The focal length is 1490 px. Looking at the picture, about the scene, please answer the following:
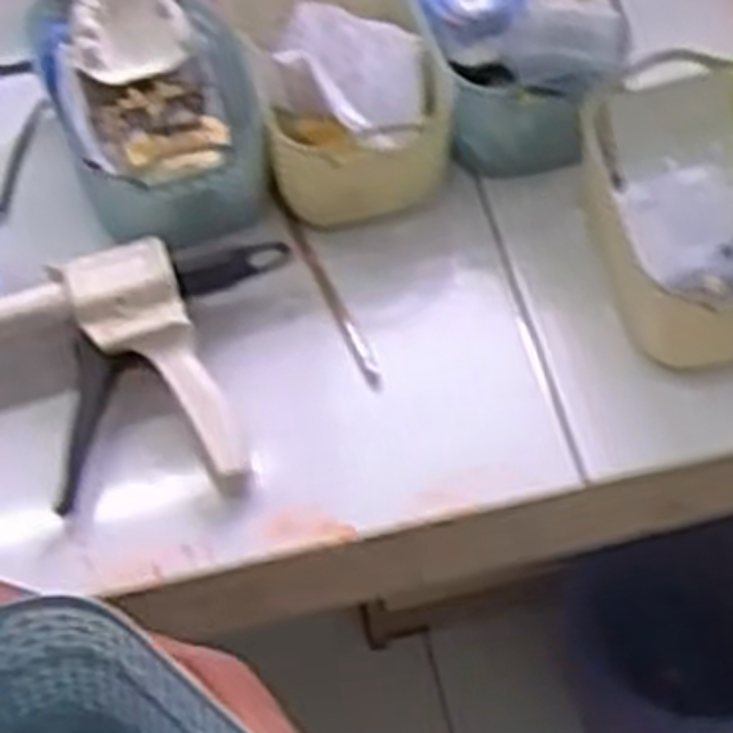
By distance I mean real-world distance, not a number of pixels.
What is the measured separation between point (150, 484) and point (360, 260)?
0.194 metres

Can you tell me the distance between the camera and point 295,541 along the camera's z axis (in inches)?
31.71

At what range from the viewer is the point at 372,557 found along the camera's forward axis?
0.819 meters

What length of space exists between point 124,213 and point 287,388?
0.144 meters

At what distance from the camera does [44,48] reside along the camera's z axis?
3.039ft

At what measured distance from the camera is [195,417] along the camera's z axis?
2.709ft

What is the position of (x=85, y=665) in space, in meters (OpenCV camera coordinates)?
(-0.088, 0.094, 0.468)

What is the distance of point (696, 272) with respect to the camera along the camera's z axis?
87.5 cm

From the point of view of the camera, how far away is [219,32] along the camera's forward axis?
918 millimetres

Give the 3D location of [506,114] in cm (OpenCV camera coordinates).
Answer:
(8.5, -15.1, 90.6)

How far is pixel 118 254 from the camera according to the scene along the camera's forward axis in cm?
84.3

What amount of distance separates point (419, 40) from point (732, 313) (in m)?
0.249

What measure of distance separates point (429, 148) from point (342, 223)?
0.247 feet

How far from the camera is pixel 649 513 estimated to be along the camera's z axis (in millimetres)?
853

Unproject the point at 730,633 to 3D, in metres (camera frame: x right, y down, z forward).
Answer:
(0.365, 0.268, 1.468)

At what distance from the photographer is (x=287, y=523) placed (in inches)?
31.93

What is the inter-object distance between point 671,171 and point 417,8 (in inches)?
7.12

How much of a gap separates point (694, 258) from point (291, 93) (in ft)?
0.901
